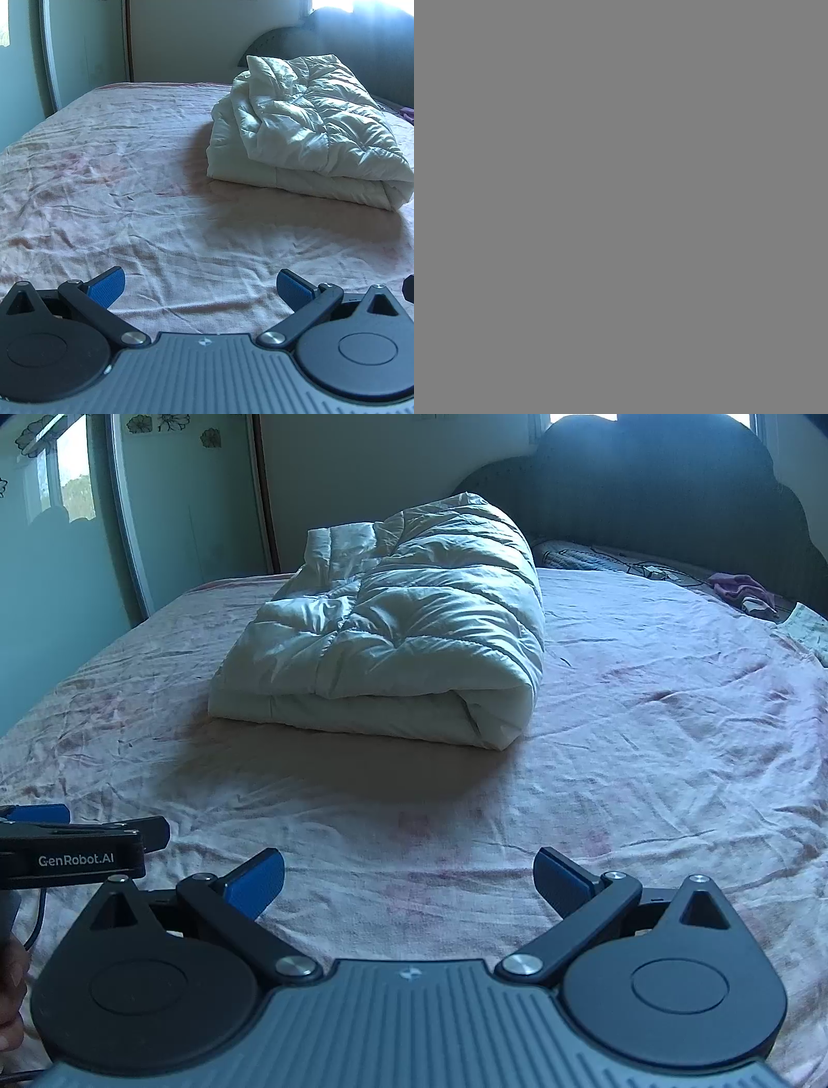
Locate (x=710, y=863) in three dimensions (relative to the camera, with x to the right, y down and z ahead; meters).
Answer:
(0.174, 0.060, 0.170)

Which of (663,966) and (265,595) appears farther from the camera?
(265,595)

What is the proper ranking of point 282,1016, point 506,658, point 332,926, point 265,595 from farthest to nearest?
point 265,595, point 506,658, point 332,926, point 282,1016

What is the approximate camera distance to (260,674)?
268mm

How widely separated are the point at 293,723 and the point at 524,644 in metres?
0.189

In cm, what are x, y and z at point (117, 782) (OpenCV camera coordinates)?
(-25.6, 1.7, 26.3)

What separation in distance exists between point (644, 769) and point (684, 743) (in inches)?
2.46

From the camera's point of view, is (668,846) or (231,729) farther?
(231,729)

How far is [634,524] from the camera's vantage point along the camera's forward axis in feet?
3.765

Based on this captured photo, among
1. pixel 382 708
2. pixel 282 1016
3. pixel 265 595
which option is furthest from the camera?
pixel 265 595

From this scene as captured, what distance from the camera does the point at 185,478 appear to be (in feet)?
2.913

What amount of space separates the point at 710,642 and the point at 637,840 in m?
0.429

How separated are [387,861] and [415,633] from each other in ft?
0.501

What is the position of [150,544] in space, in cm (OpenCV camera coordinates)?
(-82.0, -67.9, 85.4)

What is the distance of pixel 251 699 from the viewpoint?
0.294m

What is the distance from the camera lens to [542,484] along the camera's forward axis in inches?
45.39

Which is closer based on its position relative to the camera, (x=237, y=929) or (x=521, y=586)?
(x=237, y=929)

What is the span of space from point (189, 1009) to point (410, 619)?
265mm

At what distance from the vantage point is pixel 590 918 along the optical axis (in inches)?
2.77

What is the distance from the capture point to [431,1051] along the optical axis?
1.56 inches

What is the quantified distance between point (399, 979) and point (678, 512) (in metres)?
1.791

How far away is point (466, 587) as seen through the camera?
276 mm

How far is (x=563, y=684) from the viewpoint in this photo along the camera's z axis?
1.103 ft
